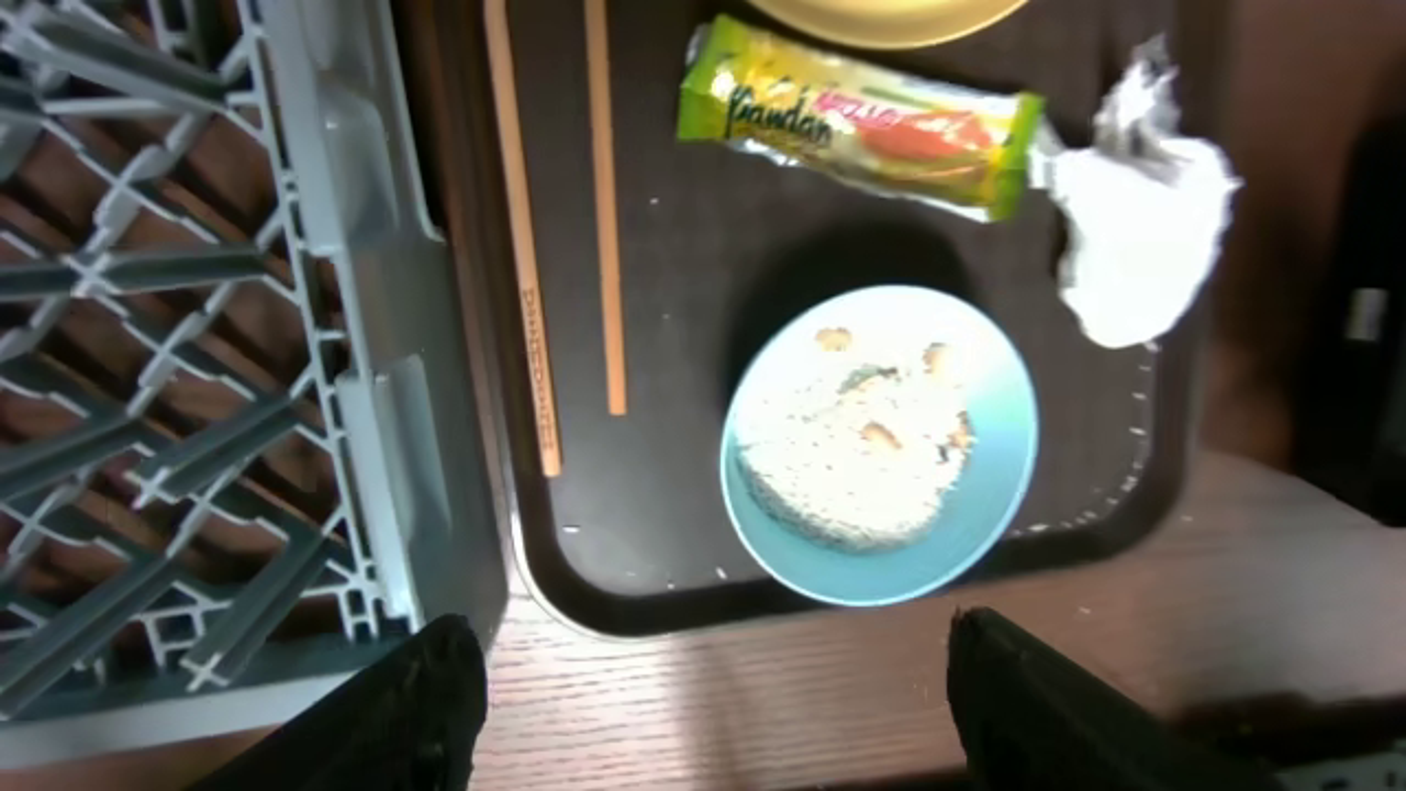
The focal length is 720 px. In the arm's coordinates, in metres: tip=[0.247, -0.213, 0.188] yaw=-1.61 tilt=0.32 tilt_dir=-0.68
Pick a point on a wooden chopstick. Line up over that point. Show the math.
Wooden chopstick: at (539, 332)
Going straight down, the gripper lands at: (612, 385)
Gap right in the image ≈ -0.027 m
Gap up in the image ≈ 0.021 m
Image right, in the arm's axes = (cos(yaw), sin(yaw)) = (cos(-1.61), sin(-1.61)) = (-0.039, -0.999)
Image up, in the arm's axes = (-sin(yaw), cos(yaw)) = (0.999, -0.039)
Move = gap right × image right + gap up × image up = -0.027 × (-0.039, -0.999) + 0.021 × (0.999, -0.039) = (0.022, 0.026) m
Goal = tip + move = (0.247, -0.213) + (0.022, 0.026) = (0.269, -0.187) m
Length of the move = √(0.022² + 0.026²) = 0.034 m
Lined up to begin with (within 0.02 m)? 0.034 ≥ 0.02, so no
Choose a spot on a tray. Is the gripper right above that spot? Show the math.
Tray: at (750, 238)
Going straight down, the gripper lands at: (612, 385)
Gap right in the image ≈ 0.054 m
Gap up in the image ≈ 0.056 m
Image right, in the arm's axes = (cos(yaw), sin(yaw)) = (cos(-1.61), sin(-1.61)) = (-0.039, -0.999)
Image up, in the arm's axes = (-sin(yaw), cos(yaw)) = (0.999, -0.039)
Move = gap right × image right + gap up × image up = 0.054 × (-0.039, -0.999) + 0.056 × (0.999, -0.039) = (0.054, -0.056) m
Goal = tip + move = (0.247, -0.213) + (0.054, -0.056) = (0.301, -0.269) m
Length of the move = √(0.054² + (-0.056)²) = 0.078 m
Lined up (within 0.02 m)? 0.078 ≥ 0.02, so no
